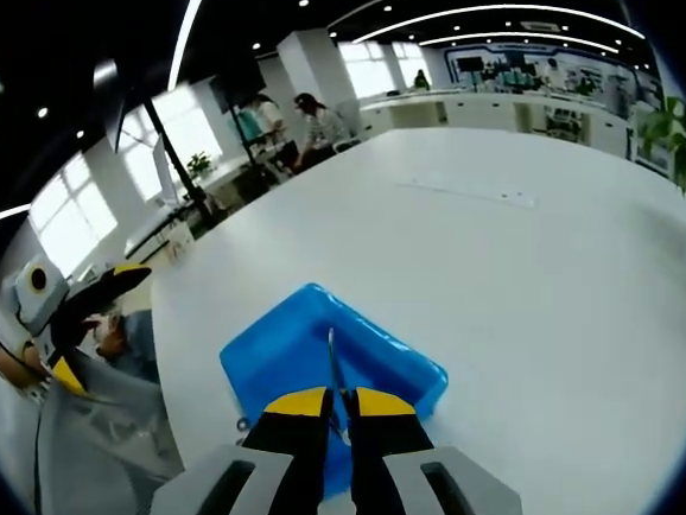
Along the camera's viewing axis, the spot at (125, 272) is 182 mm out.
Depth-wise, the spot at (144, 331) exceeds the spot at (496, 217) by 319 mm.
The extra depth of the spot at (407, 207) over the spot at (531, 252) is 175 mm.
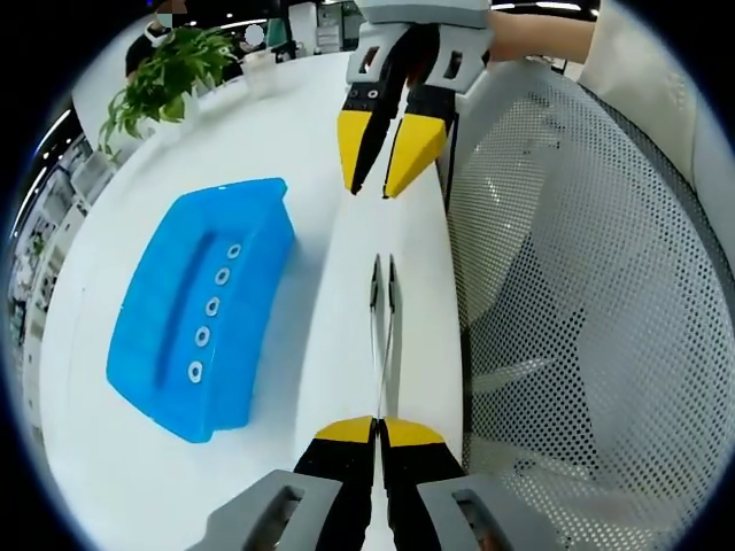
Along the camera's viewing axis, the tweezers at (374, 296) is 162 mm out.
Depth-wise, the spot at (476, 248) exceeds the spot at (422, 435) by 123 mm.
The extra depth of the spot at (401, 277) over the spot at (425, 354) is 23 mm.
